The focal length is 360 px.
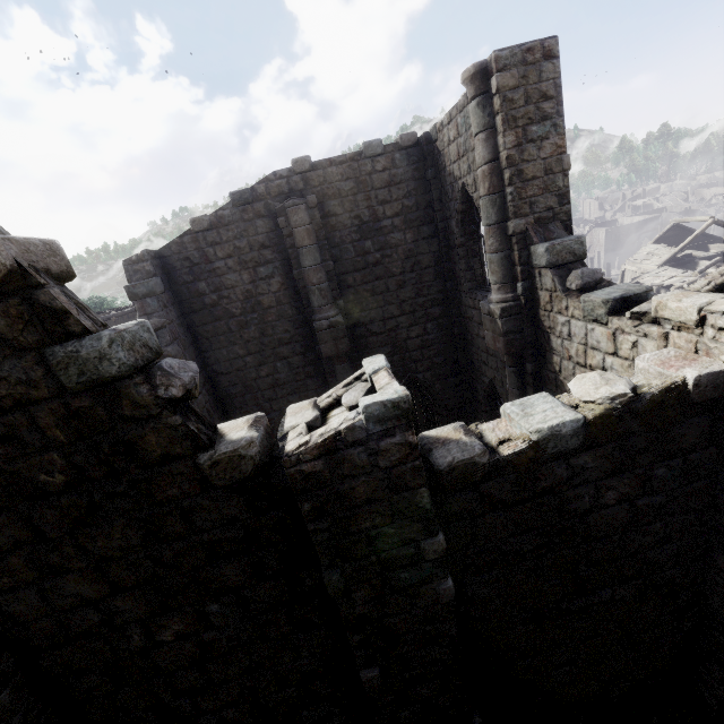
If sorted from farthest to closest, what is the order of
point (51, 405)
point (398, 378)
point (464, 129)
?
1. point (398, 378)
2. point (464, 129)
3. point (51, 405)

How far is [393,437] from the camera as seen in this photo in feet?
11.4

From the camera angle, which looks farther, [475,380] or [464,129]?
[475,380]

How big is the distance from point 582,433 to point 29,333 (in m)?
5.61

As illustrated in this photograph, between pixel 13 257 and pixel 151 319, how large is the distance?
8301mm

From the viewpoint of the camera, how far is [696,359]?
4.34 metres

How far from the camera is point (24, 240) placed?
3125mm

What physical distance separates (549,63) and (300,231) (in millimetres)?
7253

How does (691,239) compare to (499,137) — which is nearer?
(499,137)

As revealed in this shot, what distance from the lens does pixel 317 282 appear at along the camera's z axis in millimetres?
11844

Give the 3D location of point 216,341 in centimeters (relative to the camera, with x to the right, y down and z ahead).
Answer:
(-507, -73, 1263)

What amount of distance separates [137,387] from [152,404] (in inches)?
8.1

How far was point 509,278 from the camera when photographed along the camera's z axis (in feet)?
27.3

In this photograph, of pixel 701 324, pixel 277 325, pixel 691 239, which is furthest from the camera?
pixel 691 239

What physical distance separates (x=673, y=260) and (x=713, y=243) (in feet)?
15.3

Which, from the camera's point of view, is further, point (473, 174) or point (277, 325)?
point (277, 325)

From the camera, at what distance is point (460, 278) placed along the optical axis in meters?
12.0

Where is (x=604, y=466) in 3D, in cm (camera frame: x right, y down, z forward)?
(293, 126, 437)

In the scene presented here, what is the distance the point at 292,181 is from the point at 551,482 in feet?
36.1

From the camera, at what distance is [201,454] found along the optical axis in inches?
146

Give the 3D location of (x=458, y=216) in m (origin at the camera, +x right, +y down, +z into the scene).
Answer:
(2.92, -4.39, 10.94)

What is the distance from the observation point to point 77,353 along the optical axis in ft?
10.5

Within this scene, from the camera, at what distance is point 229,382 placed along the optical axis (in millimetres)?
13156
